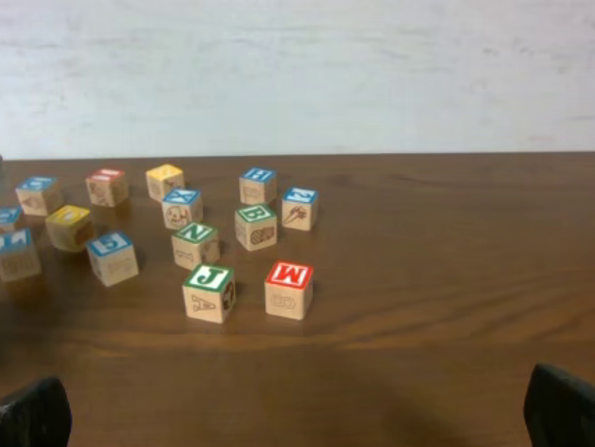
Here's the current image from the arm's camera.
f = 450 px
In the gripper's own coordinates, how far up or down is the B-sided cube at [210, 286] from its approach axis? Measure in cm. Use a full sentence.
The TCP, moving up or down in the gripper frame to center on the B-sided cube at [210, 286], needs to go 9.0cm down.
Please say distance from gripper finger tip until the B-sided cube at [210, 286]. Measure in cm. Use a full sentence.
The separation between the fingertips and the B-sided cube at [210, 286] measures 23.9cm.
